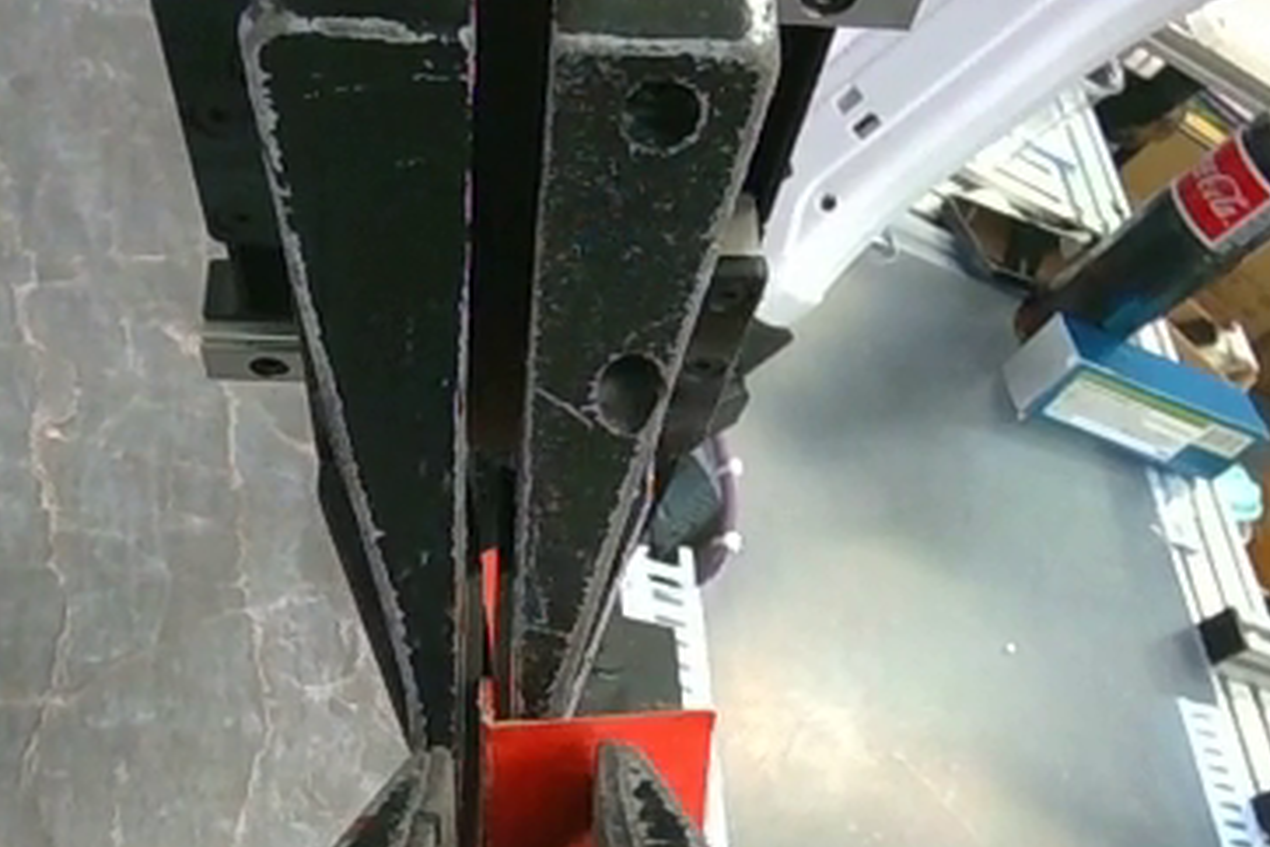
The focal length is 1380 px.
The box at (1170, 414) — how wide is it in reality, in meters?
Best guess: 0.059 m.
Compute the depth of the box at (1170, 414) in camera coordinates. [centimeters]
It's 84.2 cm away.
